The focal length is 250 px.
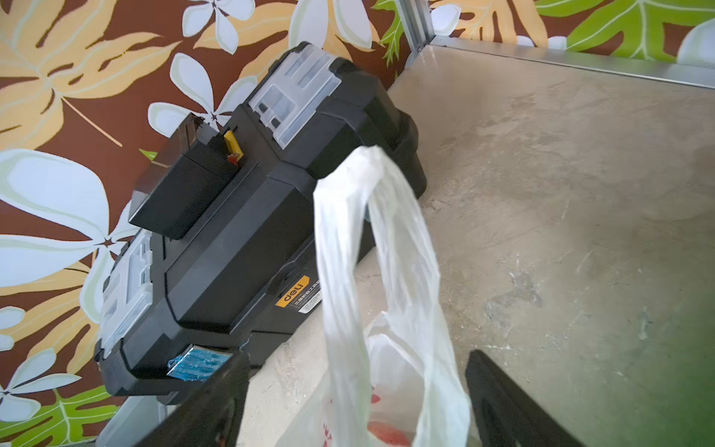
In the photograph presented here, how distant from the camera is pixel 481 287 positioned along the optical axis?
0.27 metres

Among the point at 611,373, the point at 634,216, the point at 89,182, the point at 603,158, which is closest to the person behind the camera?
the point at 611,373

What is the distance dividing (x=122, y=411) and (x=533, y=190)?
80.9 cm

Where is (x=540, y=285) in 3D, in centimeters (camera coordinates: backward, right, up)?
(-24.6, 18.2, -5.8)

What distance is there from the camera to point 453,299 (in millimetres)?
281

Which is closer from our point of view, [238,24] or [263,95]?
[263,95]

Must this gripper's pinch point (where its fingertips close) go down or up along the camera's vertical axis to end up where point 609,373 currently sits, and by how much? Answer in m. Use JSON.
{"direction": "down", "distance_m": 0.063}

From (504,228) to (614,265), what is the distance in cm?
9.2

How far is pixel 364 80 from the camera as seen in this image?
0.22 m

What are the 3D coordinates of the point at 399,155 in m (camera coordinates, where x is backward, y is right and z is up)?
(-0.257, 0.044, 0.064)

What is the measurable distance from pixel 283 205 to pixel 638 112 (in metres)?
0.37

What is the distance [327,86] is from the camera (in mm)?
230

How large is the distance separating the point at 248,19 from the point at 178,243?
28.8 cm

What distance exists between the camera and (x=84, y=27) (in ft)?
0.85

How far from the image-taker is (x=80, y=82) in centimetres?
27.7

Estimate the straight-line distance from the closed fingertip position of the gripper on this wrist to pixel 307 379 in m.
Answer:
0.29

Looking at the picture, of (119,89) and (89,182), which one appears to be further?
(89,182)

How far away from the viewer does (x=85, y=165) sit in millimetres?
312

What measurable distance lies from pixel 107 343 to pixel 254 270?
17.4 cm

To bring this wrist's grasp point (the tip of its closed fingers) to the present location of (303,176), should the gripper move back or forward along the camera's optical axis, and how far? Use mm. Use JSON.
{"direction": "forward", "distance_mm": 126}

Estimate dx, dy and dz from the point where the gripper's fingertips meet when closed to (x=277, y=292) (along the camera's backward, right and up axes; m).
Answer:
(-0.187, -0.089, -0.022)

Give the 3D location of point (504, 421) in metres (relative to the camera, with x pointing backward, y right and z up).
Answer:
(-0.072, 0.043, -0.054)

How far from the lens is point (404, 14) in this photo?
461 millimetres

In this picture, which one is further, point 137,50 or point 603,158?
point 137,50

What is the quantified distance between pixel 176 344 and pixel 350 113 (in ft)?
0.89

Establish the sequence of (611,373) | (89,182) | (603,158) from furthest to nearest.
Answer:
(89,182)
(603,158)
(611,373)

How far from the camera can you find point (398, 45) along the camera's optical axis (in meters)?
0.50
